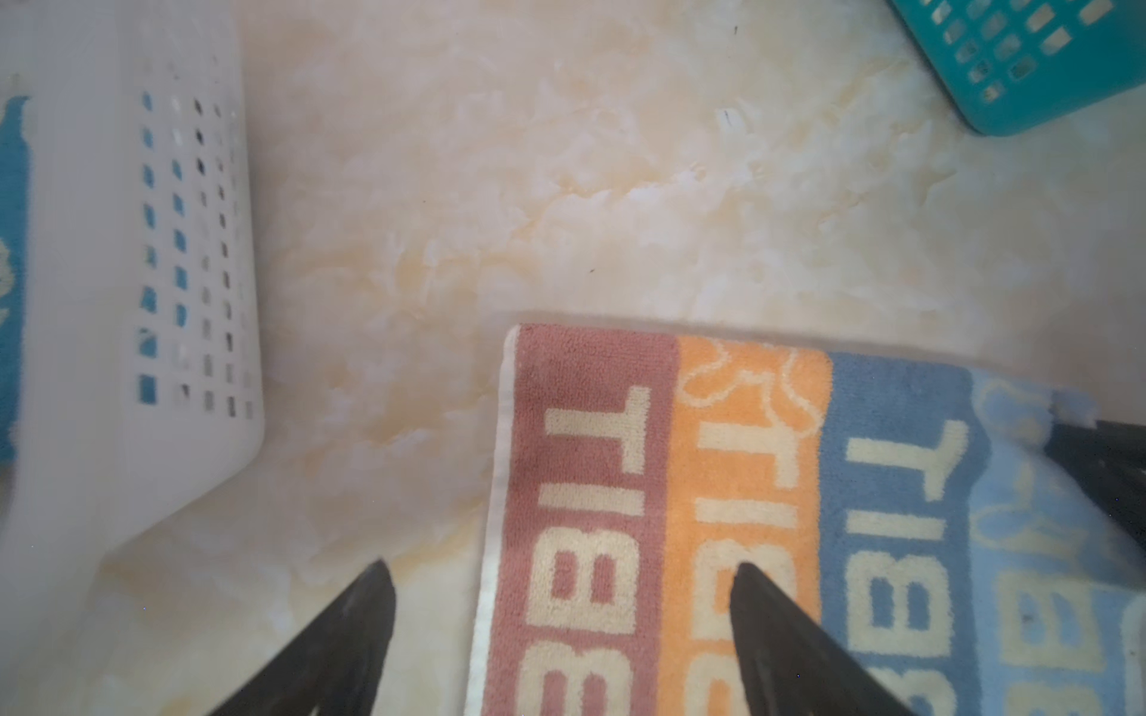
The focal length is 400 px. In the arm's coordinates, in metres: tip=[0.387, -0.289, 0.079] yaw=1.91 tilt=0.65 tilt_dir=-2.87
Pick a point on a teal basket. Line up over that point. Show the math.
Teal basket: at (1024, 58)
Where the gripper would land: (546, 525)
Offset right in the picture ~ 0.196 m
Offset up in the picture ~ 0.176 m
Picture right, in the arm's axes = (cos(yaw), sin(yaw)) = (cos(1.91), sin(1.91)) = (-0.333, 0.943)
Picture up, in the arm's axes = (-sin(yaw), cos(yaw)) = (-0.943, -0.333)
Move = offset right * picture right + offset up * picture up = 0.196 * (-0.333, 0.943) + 0.176 * (-0.943, -0.333) = (-0.231, 0.126) m
Goal = tip + move = (0.387, -0.289) + (-0.231, 0.126) = (0.156, -0.163) m
Distance to move = sqrt((-0.231)**2 + 0.126**2) = 0.263 m
Lined up to begin with (within 0.02 m)? 0.263 >= 0.02, so no
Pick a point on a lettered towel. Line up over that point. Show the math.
Lettered towel: at (686, 456)
Where the gripper would land: (546, 525)
Offset right in the picture ~ 0.059 m
Offset up in the picture ~ 0.026 m
Picture right, in the arm's axes = (cos(yaw), sin(yaw)) = (cos(1.91), sin(1.91)) = (-0.333, 0.943)
Picture up, in the arm's axes = (-sin(yaw), cos(yaw)) = (-0.943, -0.333)
Move = offset right * picture right + offset up * picture up = 0.059 * (-0.333, 0.943) + 0.026 * (-0.943, -0.333) = (-0.044, 0.047) m
Goal = tip + move = (0.387, -0.289) + (-0.044, 0.047) = (0.343, -0.242) m
Distance to move = sqrt((-0.044)**2 + 0.047**2) = 0.064 m
Lined up to begin with (within 0.02 m)? 0.064 >= 0.02, so no
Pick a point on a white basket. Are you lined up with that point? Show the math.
White basket: at (141, 389)
Where the gripper would land: (546, 525)
Offset right in the picture ~ -0.094 m
Offset up in the picture ~ 0.044 m
Picture right, in the arm's axes = (cos(yaw), sin(yaw)) = (cos(1.91), sin(1.91)) = (-0.333, 0.943)
Picture up, in the arm's axes = (-sin(yaw), cos(yaw)) = (-0.943, -0.333)
Move = offset right * picture right + offset up * picture up = -0.094 * (-0.333, 0.943) + 0.044 * (-0.943, -0.333) = (-0.010, -0.103) m
Goal = tip + move = (0.387, -0.289) + (-0.010, -0.103) = (0.377, -0.392) m
Distance to move = sqrt((-0.010)**2 + (-0.103)**2) = 0.103 m
Lined up (within 0.02 m)? 0.103 >= 0.02, so no
